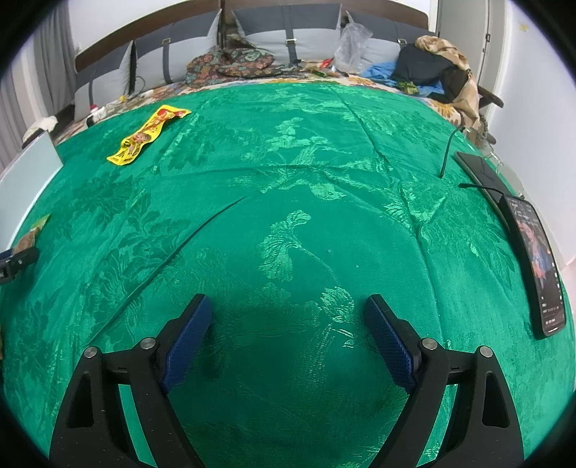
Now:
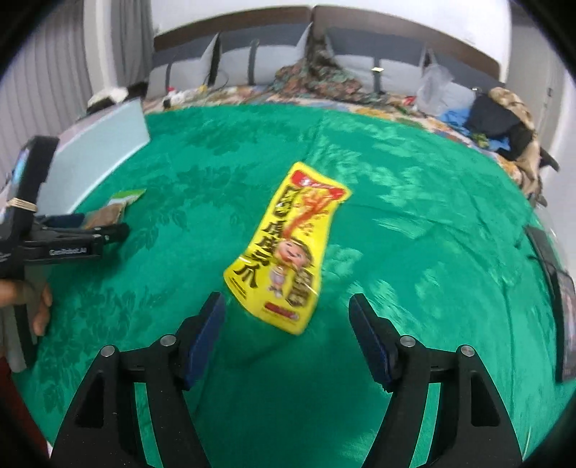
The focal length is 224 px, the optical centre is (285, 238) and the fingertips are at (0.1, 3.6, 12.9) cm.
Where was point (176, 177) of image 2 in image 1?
[72, 194]
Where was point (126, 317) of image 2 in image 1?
[36, 322]
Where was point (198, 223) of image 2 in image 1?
[78, 231]
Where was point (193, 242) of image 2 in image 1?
[74, 249]
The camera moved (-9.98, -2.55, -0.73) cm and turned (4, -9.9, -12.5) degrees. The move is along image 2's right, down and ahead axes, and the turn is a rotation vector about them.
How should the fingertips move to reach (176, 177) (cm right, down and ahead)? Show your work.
Match in image 1: (72, 194)
Lens distortion: too large to triangulate
Depth ≈ 26.1 cm
Right of the camera ≈ -14.3 cm
Down from the camera ≈ -8.0 cm
Offset = (right, down, depth) - fingertips = (-14.3, -8.0, 26.1) - (0.1, 3.6, 12.9) = (-14.4, -11.6, 13.2) cm
Would the fingertips close on that exact spot? no
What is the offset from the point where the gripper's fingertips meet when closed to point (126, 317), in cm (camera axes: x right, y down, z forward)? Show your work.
Match in image 1: (36, 322)
Lens distortion: too large to triangulate
Depth ≈ 13.4 cm
Right of the camera ≈ -12.4 cm
Down from the camera ≈ 6.2 cm
Offset = (right, down, depth) - fingertips = (-12.4, 6.2, 13.4) - (0.1, 3.6, 12.9) = (-12.5, 2.6, 0.5) cm
Would the fingertips close on that exact spot? no
